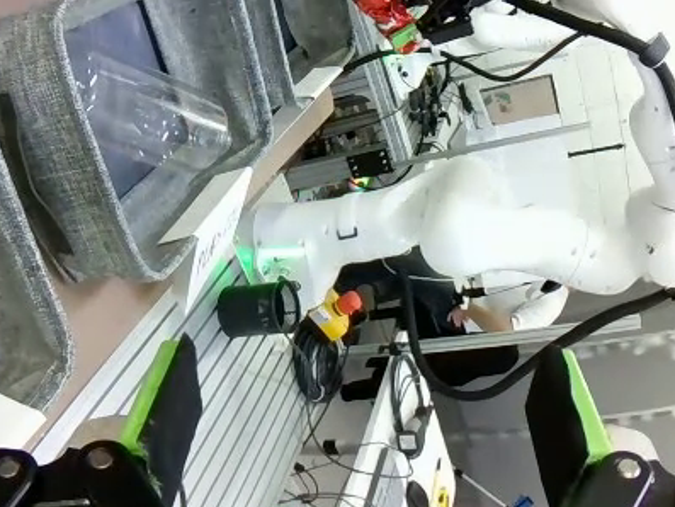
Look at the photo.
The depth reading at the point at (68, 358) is 360 millimeters.
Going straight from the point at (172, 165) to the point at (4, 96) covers 245 millimeters.
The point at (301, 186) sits 2220 millimeters from the camera.
